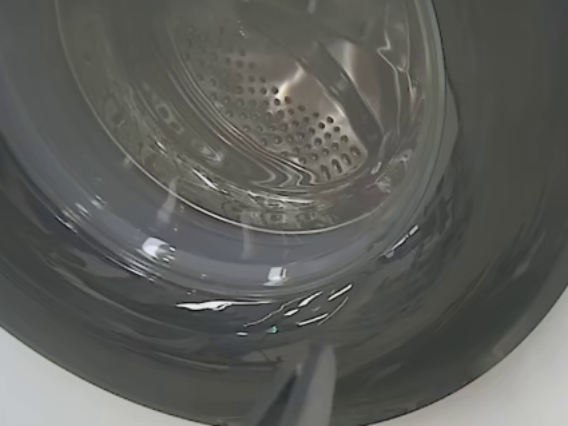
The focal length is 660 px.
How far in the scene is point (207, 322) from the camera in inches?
18.72

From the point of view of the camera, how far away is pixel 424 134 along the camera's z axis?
40.5 cm

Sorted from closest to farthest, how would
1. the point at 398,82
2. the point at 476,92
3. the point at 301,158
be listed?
the point at 476,92 < the point at 398,82 < the point at 301,158

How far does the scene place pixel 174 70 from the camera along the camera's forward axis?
1.544 ft

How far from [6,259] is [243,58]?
21.7cm

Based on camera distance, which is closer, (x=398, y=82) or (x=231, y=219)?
(x=398, y=82)

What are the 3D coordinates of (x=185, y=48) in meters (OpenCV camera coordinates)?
(-0.059, -0.102, 0.461)

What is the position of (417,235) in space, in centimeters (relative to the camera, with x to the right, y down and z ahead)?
(8.1, 1.3, 40.7)

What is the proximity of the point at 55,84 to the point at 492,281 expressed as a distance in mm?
316

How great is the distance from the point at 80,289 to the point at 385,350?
0.728 ft

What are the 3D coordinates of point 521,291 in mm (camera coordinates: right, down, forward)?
(134, 44, 359)

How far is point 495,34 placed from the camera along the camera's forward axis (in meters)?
0.33

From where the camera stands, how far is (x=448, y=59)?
13.88 inches

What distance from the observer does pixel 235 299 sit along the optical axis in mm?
479

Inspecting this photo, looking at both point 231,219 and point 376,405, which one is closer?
point 376,405

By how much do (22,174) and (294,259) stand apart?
18.9cm

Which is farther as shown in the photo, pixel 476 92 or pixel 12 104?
pixel 12 104

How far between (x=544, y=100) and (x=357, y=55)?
0.14m

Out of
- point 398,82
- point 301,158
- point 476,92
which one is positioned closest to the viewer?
point 476,92

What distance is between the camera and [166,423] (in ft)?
1.86

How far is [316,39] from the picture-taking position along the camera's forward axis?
16.80 inches

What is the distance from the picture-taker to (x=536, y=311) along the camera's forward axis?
0.36 m

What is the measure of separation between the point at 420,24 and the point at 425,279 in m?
0.15
